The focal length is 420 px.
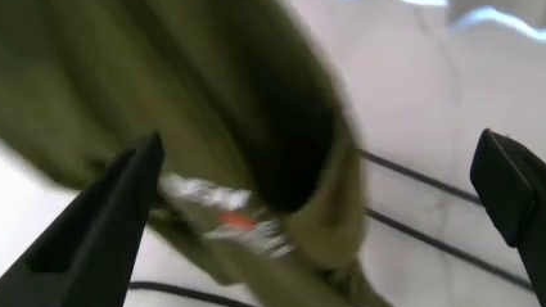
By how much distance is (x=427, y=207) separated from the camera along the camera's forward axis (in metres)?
1.03

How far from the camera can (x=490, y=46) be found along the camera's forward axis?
3.975 ft

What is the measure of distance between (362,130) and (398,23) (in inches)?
16.60

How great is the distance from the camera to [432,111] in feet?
3.81

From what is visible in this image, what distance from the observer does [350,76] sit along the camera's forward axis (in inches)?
50.89

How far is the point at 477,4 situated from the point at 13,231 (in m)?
1.60

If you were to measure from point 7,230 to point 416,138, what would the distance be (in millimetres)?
1295

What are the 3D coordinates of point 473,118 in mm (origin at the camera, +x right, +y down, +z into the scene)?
(551, -96, 1115)

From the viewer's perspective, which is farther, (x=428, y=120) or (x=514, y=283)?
(x=428, y=120)

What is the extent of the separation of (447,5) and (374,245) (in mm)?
769

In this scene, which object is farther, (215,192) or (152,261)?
(152,261)

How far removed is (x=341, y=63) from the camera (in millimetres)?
1324

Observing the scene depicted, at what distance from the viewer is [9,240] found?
1.32 meters

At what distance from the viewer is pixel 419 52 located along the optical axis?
4.159ft

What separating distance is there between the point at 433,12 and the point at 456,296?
2.922ft

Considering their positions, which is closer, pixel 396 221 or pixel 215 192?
pixel 215 192

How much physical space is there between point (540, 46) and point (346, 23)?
0.59 m

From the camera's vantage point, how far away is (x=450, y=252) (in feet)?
3.17

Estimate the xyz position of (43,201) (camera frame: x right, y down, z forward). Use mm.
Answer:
(-746, 154, 1366)

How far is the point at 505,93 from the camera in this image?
1.13 metres

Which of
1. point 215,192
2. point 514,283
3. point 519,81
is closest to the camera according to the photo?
point 215,192

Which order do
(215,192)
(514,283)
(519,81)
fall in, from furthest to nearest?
(519,81) → (514,283) → (215,192)

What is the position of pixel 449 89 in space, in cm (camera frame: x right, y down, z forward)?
(51.0, -18.7, 117.8)
